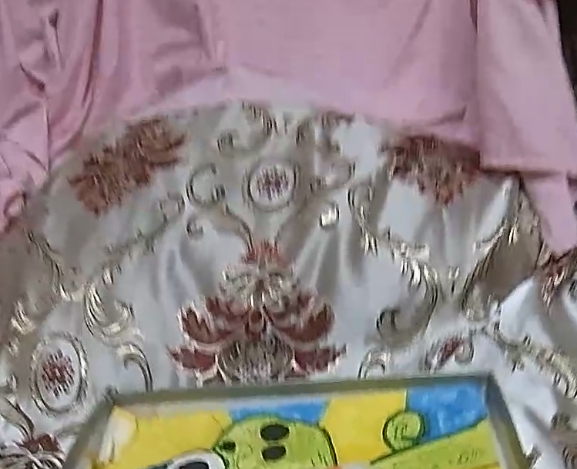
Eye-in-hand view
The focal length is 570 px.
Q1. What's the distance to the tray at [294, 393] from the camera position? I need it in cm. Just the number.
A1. 47.9

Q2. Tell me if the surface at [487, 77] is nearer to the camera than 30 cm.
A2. Nope.

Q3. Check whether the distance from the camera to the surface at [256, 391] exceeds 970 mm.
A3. Nope.

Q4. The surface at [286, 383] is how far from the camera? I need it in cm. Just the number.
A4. 47.7

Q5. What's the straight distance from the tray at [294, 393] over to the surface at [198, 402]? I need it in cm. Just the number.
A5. 8.7

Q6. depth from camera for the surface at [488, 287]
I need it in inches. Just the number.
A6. 21.0

